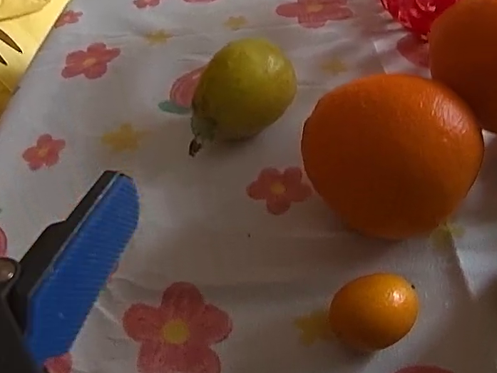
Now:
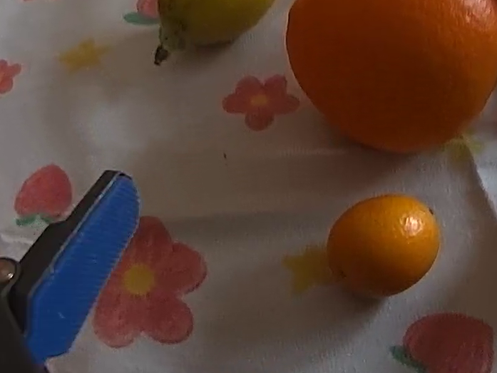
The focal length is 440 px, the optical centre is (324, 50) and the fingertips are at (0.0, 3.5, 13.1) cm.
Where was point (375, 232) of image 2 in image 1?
[365, 302]
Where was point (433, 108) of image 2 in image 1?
[416, 207]
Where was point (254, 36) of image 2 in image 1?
[274, 132]
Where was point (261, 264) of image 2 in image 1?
[276, 322]
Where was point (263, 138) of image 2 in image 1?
[280, 221]
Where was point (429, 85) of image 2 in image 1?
[412, 193]
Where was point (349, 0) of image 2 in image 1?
[350, 121]
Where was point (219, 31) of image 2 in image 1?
[244, 127]
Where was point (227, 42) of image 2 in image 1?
[251, 136]
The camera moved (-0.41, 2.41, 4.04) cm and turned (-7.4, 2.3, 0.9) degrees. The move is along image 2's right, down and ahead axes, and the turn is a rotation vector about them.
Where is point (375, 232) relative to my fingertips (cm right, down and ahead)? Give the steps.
In image 1: (365, 302)
Lens distortion: too large to triangulate
Depth: about 12.5 cm
Right of the camera: about 1.6 cm
Down from the camera: about 5.6 cm
From the fingertips = (right, down, depth) - fingertips = (1.6, 5.6, 12.5) - (0.0, 3.5, 13.1) = (1.6, 2.1, -0.6) cm
Between the fingers? no
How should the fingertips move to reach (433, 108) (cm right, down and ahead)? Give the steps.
In image 1: (416, 207)
Lens distortion: too large to triangulate
Depth: about 14.5 cm
Right of the camera = (x - centre x) * depth / focal length = (433 - 324) * 14.5 / 440 = 3.6 cm
Down from the camera = (y - centre y) * depth / focal length = (108 - 50) * 14.5 / 440 = 1.9 cm
From the fingertips = (right, down, depth) - fingertips = (3.6, 1.9, 14.5) - (0.0, 3.5, 13.1) = (3.6, -1.6, 1.4) cm
Between the fingers? no
